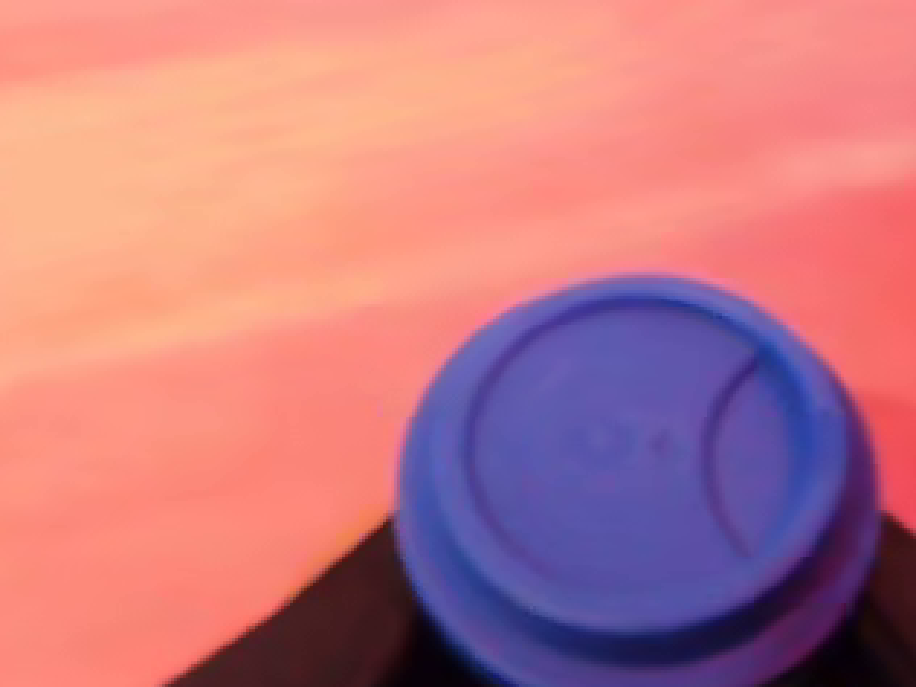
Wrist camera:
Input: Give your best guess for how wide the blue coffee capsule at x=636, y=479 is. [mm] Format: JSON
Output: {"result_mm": 31}
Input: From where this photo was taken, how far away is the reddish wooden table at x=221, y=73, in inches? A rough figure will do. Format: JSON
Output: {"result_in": 7}
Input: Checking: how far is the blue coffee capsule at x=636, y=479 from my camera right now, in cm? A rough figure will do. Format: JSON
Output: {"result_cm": 9}
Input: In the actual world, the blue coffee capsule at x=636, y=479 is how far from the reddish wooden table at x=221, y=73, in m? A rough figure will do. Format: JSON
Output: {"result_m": 0.11}
